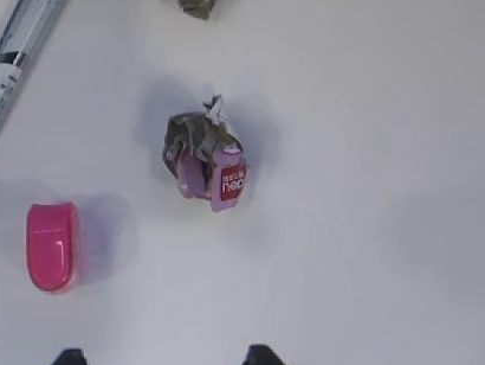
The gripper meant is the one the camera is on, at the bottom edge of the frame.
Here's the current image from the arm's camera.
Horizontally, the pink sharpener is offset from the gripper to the left.
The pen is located 20 cm from the end effector's fingertips.
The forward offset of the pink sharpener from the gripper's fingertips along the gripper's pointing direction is 12 cm.
